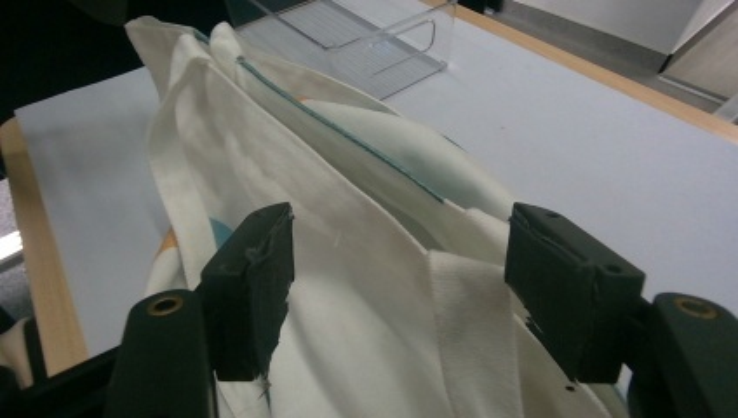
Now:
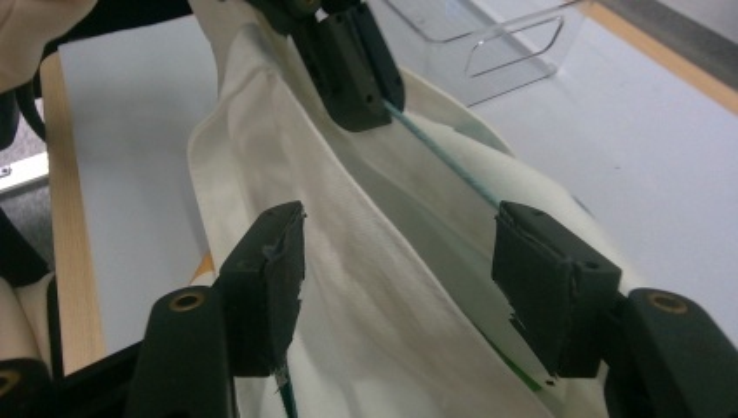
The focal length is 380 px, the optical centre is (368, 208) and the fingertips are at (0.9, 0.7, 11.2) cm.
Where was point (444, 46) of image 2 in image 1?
[340, 51]
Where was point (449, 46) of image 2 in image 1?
[344, 50]
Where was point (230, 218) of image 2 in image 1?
[186, 197]
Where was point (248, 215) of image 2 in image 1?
[201, 194]
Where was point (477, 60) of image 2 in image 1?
[373, 60]
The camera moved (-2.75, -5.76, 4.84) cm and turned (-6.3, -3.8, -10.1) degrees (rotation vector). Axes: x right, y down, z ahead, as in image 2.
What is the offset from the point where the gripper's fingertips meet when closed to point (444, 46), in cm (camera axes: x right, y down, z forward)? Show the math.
Same point in image 1: (340, 51)
Lens distortion: small
Corrected for the turn = (340, 51) rotated by (6.3, 3.8, 10.1) degrees = (398, -1)
Disparity in y = -1 − 46 = -47 px
Pixels from centre = -1 − 208 = -209 px
Depth = (focal length × move down − pixels from centre × move ahead) ÷ disparity = (380 × (-5.76) − (-209) × 4.84) ÷ (-47) = (-2188.8 − (-1011.56)) ÷ (-47) = -1177.24 ÷ (-47) = 25.0 cm
Right of the camera = (x − centre x) × depth ÷ focal length = (444 − 368) × 25.0 ÷ 380 = 5.0 cm
Down from the camera = (y − centre y) × depth ÷ focal length = (46 − 208) × 25.0 ÷ 380 = -10.7 cm
Offset = (right, down, depth) − fingertips = (5.0, -10.7, 25.0) − (0.9, 0.7, 11.2) = (4.1, -11.4, 13.8) cm
Would closing now pinch that exact spot? no
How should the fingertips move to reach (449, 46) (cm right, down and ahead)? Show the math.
Same point in image 1: (344, 50)
Lens distortion: small
Corrected for the turn = (344, 50) rotated by (6.3, 3.8, 10.1) degrees = (402, -1)
Disparity in x = 402 − 449 = -47 px
Pixels from centre = 402 − 368 = 34 px
Depth = (focal length × move right − pixels from centre × move ahead) ÷ disparity = (380 × (-2.75) − 34 × 4.84) ÷ (-47) = (-1045 − 164.56) ÷ (-47) = -1209.56 ÷ (-47) = 25.7 cm
Right of the camera = (x − centre x) × depth ÷ focal length = (449 − 368) × 25.7 ÷ 380 = 5.5 cm
Down from the camera = (y − centre y) × depth ÷ focal length = (46 − 208) × 25.7 ÷ 380 = -11.0 cm
Offset = (right, down, depth) − fingertips = (5.5, -11.0, 25.7) − (0.9, 0.7, 11.2) = (4.6, -11.7, 14.5) cm
Would closing now pinch that exact spot? no
